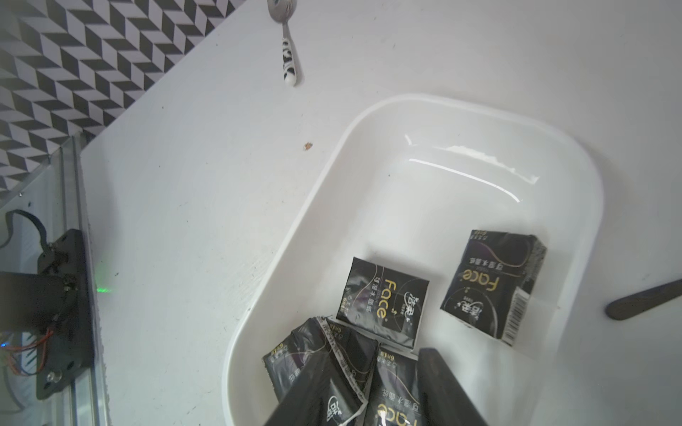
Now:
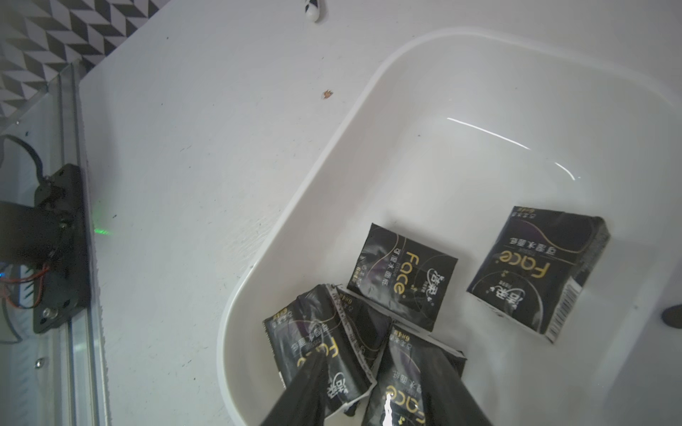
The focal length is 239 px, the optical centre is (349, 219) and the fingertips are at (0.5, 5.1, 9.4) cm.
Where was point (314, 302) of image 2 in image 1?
[306, 334]
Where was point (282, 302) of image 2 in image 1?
[279, 338]
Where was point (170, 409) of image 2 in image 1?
out of view
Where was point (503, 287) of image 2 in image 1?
[467, 302]
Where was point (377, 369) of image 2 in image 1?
[369, 389]
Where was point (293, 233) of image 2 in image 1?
[283, 274]
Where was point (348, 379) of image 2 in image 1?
[341, 401]
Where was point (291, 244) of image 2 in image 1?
[283, 284]
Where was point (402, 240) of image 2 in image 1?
[381, 269]
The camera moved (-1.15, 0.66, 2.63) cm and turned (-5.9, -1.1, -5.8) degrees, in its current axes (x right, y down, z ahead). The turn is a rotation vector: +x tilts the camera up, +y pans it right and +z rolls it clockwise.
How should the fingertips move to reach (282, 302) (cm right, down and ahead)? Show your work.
Same point in image 1: (279, 338)
Lens distortion: small
Without the rotation = (279, 338) rotated by (5.9, 1.1, 5.8) degrees = (277, 301)
Shift in x = 277 - 282 = -5 px, too small to triangulate
Depth ≈ 18.0 cm
Right of the camera ≈ -5.0 cm
Down from the camera ≈ 5.9 cm
Offset = (right, down, depth) - fingertips = (-5.0, 5.9, 18.0) - (0.5, 5.1, 9.4) = (-5.5, 0.8, 8.6) cm
Between the fingers? no
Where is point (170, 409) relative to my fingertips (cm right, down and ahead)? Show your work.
Same point in image 1: out of view, so can't triangulate
Depth ≈ 20.9 cm
Right of the camera ≈ -15.8 cm
Down from the camera ≈ 15.6 cm
Offset = (right, down, depth) - fingertips = (-15.8, 15.6, 20.9) - (0.5, 5.1, 9.4) = (-16.3, 10.5, 11.5) cm
Between the fingers? no
